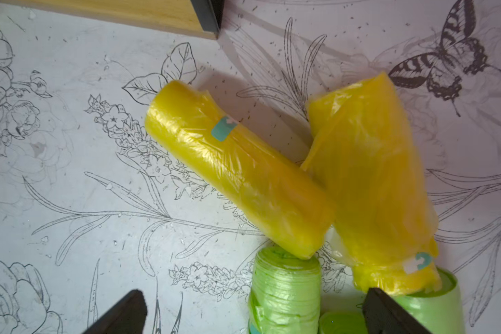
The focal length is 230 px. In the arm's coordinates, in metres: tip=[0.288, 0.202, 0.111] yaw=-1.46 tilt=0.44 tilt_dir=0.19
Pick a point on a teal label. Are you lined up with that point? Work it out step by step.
Teal label: pixel (222, 129)
Spot straight below the gripper: (260, 232)
Error right in the picture ≈ -0.025 m
Error up in the picture ≈ 0.075 m
Picture right, in the arm's axes = (cos(yaw), sin(yaw)) = (cos(-1.46), sin(-1.46)) = (0.111, -0.994)
Picture up, in the arm's axes = (-sin(yaw), cos(yaw)) = (0.994, 0.111)
Move = error right · picture right + error up · picture up = -0.025 · (0.111, -0.994) + 0.075 · (0.994, 0.111) = (0.072, 0.033) m
Goal = tip + move = (0.288, 0.202) + (0.072, 0.033) = (0.360, 0.235) m
Distance to move = √(0.072² + 0.033²) = 0.079 m
Lined up (within 0.02 m)? 0.079 ≥ 0.02, so no
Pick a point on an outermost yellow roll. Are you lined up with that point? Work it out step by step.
Outermost yellow roll: pixel (284, 203)
Spot straight below the gripper: (260, 232)
Error right in the picture ≈ 0.015 m
Error up in the picture ≈ 0.030 m
Picture right, in the arm's axes = (cos(yaw), sin(yaw)) = (cos(-1.46), sin(-1.46)) = (0.111, -0.994)
Picture up, in the arm's axes = (-sin(yaw), cos(yaw)) = (0.994, 0.111)
Move = error right · picture right + error up · picture up = 0.015 · (0.111, -0.994) + 0.030 · (0.994, 0.111) = (0.031, -0.012) m
Goal = tip + move = (0.288, 0.202) + (0.031, -0.012) = (0.319, 0.190) m
Distance to move = √(0.031² + (-0.012)²) = 0.033 m
Lined up (within 0.02 m)? 0.033 ≥ 0.02, so no
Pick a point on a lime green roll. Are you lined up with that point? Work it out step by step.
Lime green roll: pixel (286, 284)
Spot straight below the gripper: (260, 232)
Error right in the picture ≈ 0.019 m
Error up in the picture ≈ -0.022 m
Picture right, in the arm's axes = (cos(yaw), sin(yaw)) = (cos(-1.46), sin(-1.46)) = (0.111, -0.994)
Picture up, in the arm's axes = (-sin(yaw), cos(yaw)) = (0.994, 0.111)
Move = error right · picture right + error up · picture up = 0.019 · (0.111, -0.994) + (-0.022) · (0.994, 0.111) = (-0.020, -0.021) m
Goal = tip + move = (0.288, 0.202) + (-0.020, -0.021) = (0.268, 0.181) m
Distance to move = √((-0.020)² + (-0.021)²) = 0.029 m
Lined up (within 0.02 m)? 0.029 ≥ 0.02, so no
